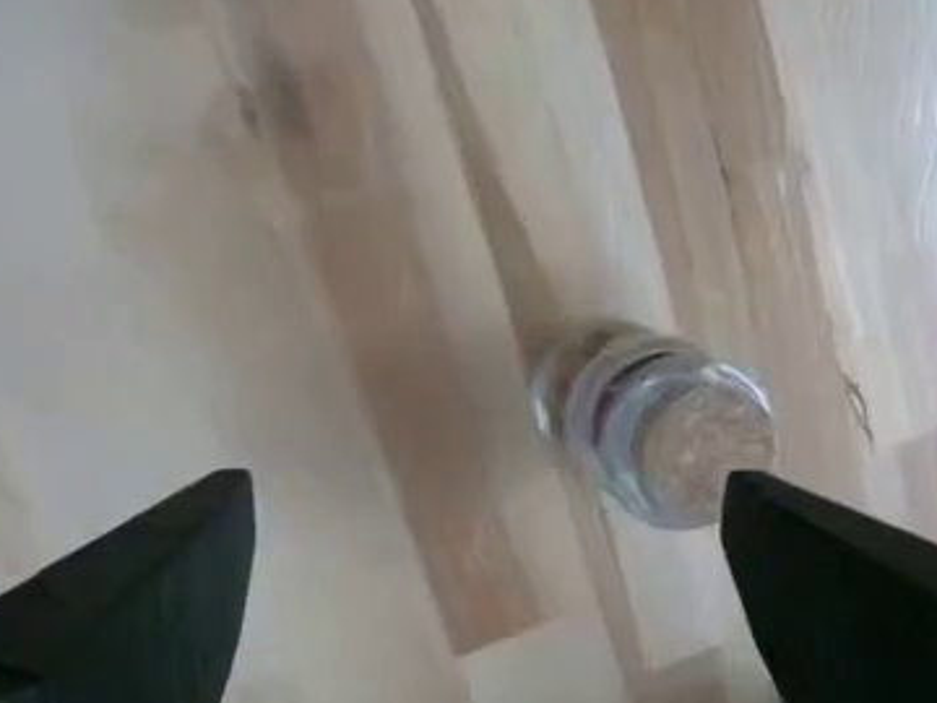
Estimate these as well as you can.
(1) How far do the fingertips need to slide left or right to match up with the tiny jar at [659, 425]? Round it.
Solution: Estimate: 4 centimeters right.
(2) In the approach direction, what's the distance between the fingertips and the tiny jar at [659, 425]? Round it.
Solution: About 7 centimeters, forward only.
